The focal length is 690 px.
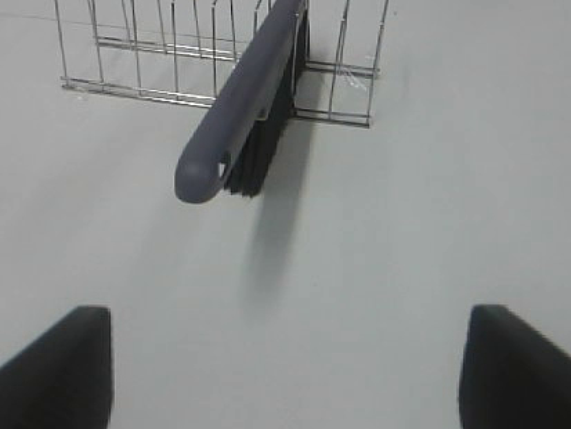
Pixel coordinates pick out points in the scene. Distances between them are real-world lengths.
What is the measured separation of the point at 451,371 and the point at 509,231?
0.143m

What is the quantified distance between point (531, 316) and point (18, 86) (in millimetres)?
495

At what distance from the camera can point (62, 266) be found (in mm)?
513

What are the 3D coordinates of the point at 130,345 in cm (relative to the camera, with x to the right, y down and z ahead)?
(-10.4, 8.7, 47.1)

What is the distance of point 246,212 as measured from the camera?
0.558 meters

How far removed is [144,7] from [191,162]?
422 millimetres

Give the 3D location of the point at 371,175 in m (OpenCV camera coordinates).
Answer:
(0.074, -0.034, 0.595)

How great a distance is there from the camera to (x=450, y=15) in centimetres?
77.6

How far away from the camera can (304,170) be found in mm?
594

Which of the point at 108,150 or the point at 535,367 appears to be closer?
the point at 535,367

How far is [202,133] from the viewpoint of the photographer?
1.377 feet

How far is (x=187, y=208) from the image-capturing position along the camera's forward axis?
0.558 metres

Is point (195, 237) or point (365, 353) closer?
point (365, 353)

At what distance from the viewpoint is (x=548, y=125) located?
0.649 m

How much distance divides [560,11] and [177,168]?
22.91 inches

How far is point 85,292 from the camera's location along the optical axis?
1.636 ft

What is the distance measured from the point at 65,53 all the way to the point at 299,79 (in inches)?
9.36

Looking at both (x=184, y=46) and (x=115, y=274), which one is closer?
(x=115, y=274)

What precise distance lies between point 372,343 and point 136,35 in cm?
38.4

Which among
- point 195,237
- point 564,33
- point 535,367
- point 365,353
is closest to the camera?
point 535,367

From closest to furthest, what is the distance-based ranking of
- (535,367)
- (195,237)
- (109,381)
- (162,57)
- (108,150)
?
(535,367) → (109,381) → (195,237) → (108,150) → (162,57)

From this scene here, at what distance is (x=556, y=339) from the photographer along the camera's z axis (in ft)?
1.607

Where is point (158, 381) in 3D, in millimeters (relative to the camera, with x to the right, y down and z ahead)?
(-82, 107, 454)
